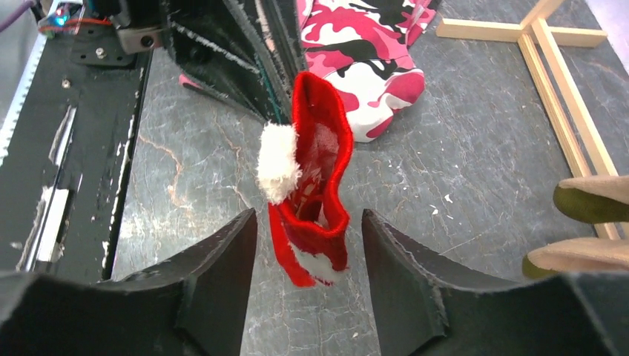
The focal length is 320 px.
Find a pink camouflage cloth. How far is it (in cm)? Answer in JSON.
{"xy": [359, 33], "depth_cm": 40.3}
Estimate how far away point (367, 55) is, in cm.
40.4
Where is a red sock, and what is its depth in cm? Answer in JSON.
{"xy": [306, 148], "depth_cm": 11.9}
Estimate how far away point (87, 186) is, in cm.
32.3
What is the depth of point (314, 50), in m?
0.39
